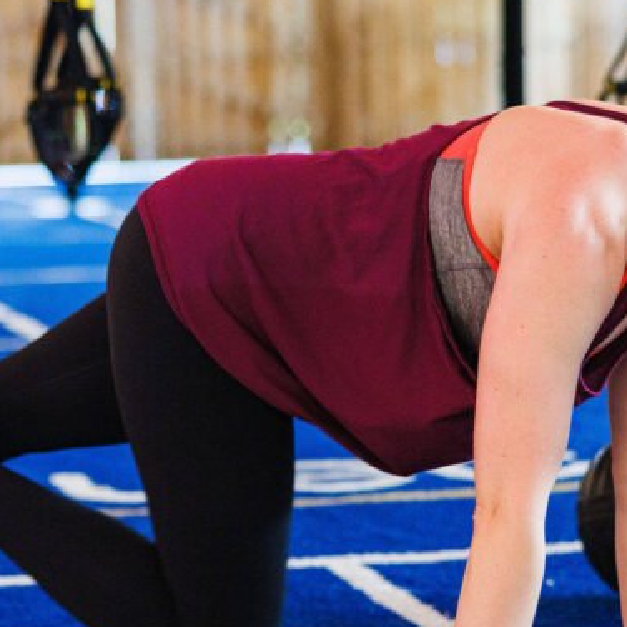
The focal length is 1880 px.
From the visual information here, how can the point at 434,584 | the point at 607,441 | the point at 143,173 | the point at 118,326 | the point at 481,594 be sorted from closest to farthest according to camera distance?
the point at 481,594
the point at 118,326
the point at 434,584
the point at 607,441
the point at 143,173

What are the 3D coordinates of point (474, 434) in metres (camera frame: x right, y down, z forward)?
(0.19, 0.14, 2.17)

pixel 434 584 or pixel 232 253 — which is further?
pixel 434 584

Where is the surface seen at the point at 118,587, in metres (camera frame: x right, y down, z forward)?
(-0.26, 0.36, 2.49)

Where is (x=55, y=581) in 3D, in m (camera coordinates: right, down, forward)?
(-0.35, 0.36, 2.53)

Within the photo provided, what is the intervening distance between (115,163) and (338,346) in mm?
16183

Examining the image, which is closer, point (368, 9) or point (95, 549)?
point (95, 549)

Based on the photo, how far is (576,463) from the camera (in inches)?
180

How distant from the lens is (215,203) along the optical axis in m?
2.41

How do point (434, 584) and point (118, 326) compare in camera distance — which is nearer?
point (118, 326)

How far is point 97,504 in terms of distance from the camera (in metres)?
4.25

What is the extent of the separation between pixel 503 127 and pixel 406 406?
36 centimetres

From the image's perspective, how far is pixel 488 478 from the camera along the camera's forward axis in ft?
6.97

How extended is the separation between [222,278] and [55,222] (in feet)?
33.6

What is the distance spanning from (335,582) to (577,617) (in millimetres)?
496

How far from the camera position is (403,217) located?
227 cm

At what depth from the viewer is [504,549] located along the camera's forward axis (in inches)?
82.7

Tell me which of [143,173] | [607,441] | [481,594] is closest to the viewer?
[481,594]

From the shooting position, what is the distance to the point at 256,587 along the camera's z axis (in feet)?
8.10

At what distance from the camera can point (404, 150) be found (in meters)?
2.33

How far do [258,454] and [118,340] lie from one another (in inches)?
9.6

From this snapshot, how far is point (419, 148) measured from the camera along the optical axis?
2.32 metres

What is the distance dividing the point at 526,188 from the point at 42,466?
9.32ft
